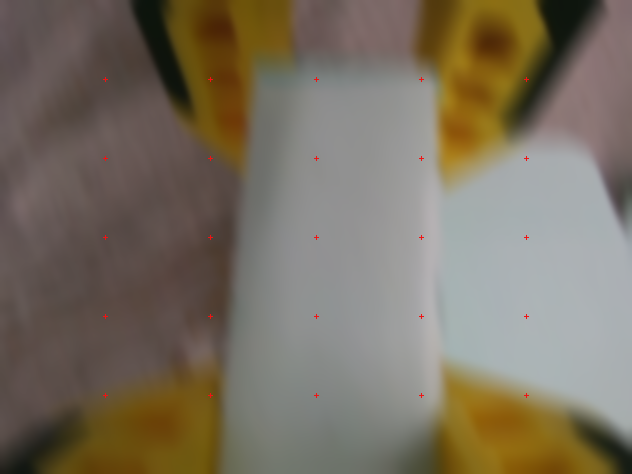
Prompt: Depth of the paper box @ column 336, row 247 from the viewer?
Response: ~7.1 centimeters

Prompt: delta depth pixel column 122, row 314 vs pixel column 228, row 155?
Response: ~6.7 centimeters

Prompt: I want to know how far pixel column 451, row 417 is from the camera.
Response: ~6.4 centimeters

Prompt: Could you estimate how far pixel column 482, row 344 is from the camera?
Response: ~16.4 centimeters

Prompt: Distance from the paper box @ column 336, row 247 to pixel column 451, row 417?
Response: ~3.4 centimeters

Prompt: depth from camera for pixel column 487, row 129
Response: ~9.6 centimeters

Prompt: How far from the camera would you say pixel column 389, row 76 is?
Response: ~7.9 centimeters

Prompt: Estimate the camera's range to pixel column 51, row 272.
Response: ~18.6 centimeters

